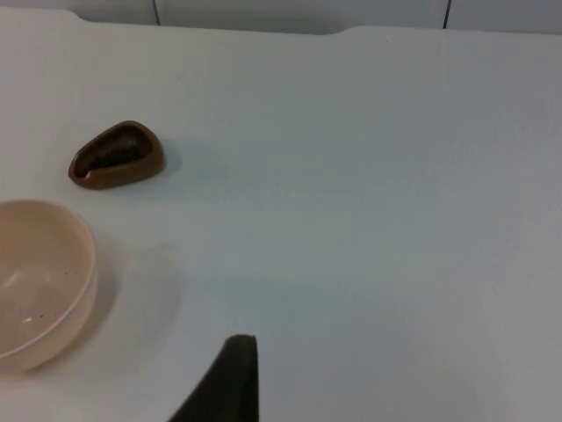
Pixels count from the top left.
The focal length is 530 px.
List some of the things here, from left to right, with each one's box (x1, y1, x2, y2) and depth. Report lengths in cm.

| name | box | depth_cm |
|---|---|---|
| beige bowl | [0, 200, 97, 373] | 47.3 |
| brown ceramic dish | [68, 120, 164, 189] | 54.2 |

